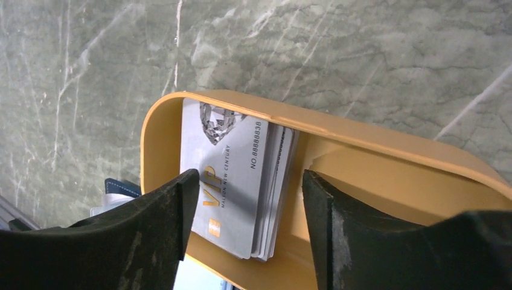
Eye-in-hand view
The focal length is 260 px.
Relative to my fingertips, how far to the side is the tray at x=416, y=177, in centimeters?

Right 8.2 centimeters.

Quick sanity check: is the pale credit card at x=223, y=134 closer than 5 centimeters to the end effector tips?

Yes.

